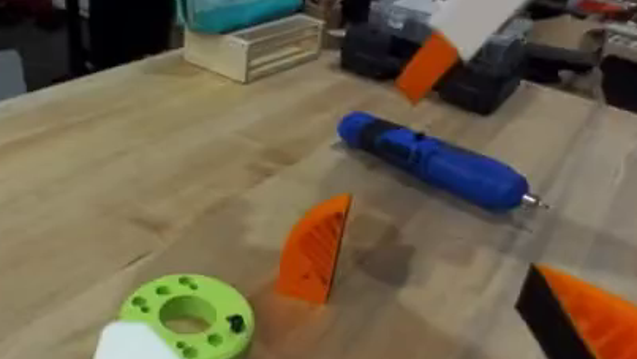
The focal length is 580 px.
longest dimension the blue screwdriver
A rough figure will do.
Answer:
228 millimetres
What's the grasp width for the blue screwdriver? A rough figure will do.
Answer:
43 millimetres
Give me the range from the camera to the blue screwdriver. A rough figure will do.
Answer:
570 millimetres
